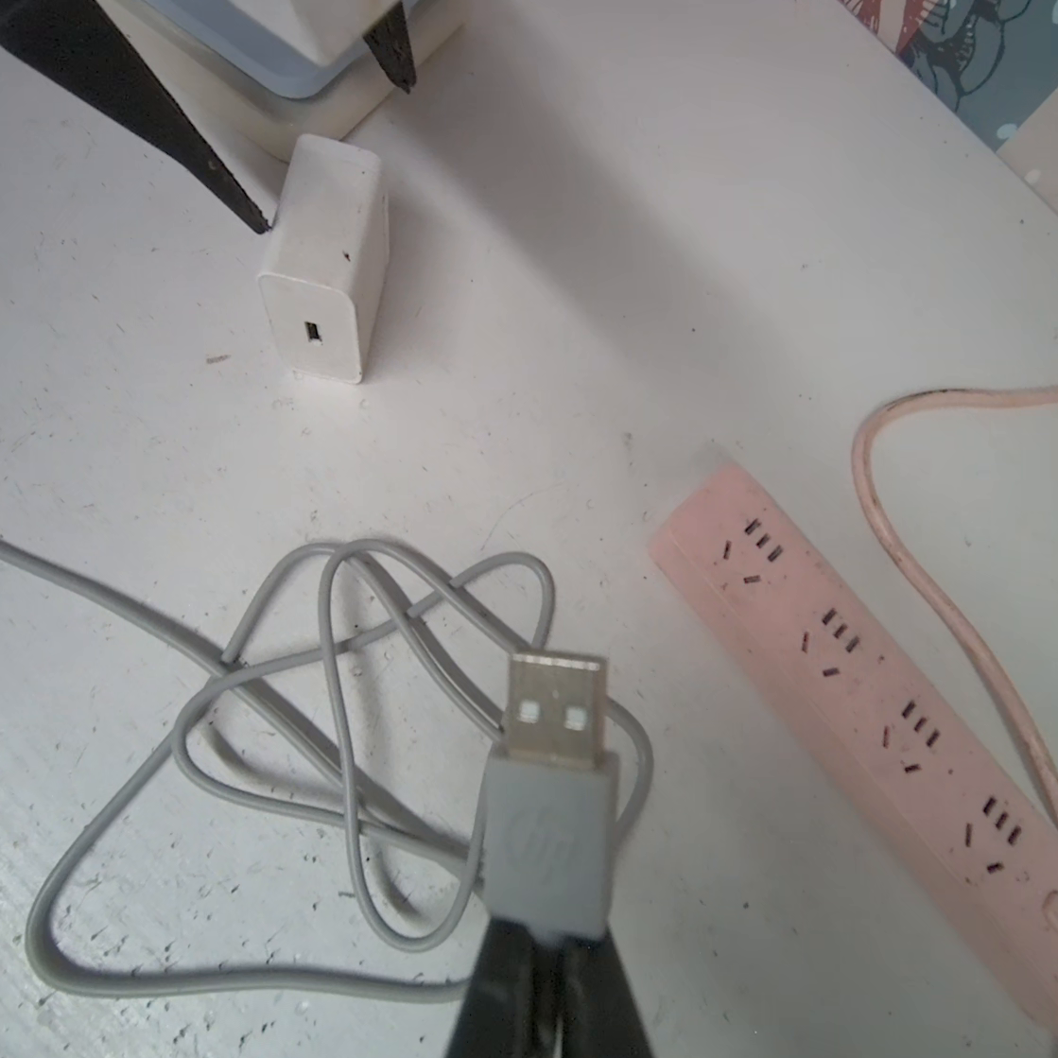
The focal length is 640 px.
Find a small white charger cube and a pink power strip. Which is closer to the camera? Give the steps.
Small white charger cube: pixel (325, 253), depth ~ 20.8 cm
Pink power strip: pixel (868, 715), depth ~ 23.0 cm
Comparison: 20.8 < 23.0
Answer: small white charger cube
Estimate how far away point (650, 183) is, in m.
0.32
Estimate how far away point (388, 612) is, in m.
0.23
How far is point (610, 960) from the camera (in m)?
0.08
